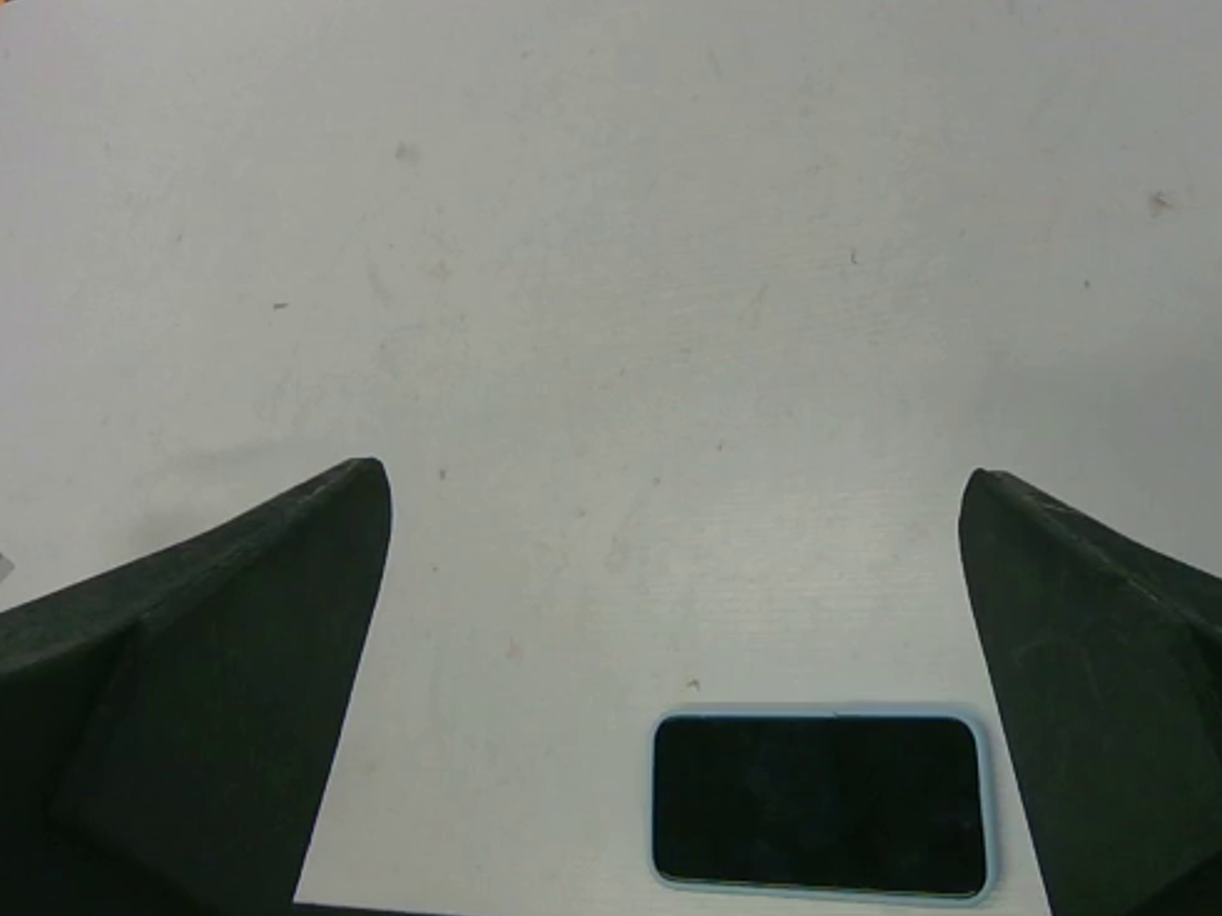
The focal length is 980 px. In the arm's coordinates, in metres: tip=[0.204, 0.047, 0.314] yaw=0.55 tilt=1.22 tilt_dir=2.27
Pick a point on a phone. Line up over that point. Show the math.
Phone: pixel (812, 800)
Spot straight below the gripper: (955, 620)
Error right in the picture ≈ -0.066 m
Error up in the picture ≈ -0.075 m
Picture right, in the arm's axes = (cos(yaw), sin(yaw)) = (cos(0.55), sin(0.55)) = (0.853, 0.523)
Picture up, in the arm's axes = (-sin(yaw), cos(yaw)) = (-0.523, 0.853)
Move = error right × picture right + error up × picture up = -0.066 × (0.853, 0.523) + (-0.075) × (-0.523, 0.853) = (-0.017, -0.098) m
New position = tip + move = (0.204, 0.047) + (-0.017, -0.098) = (0.187, -0.051) m
Length of the move = √((-0.017)² + (-0.098)²) = 0.099 m
Lined up already (within 0.02 m)? 0.099 ≥ 0.02, so no
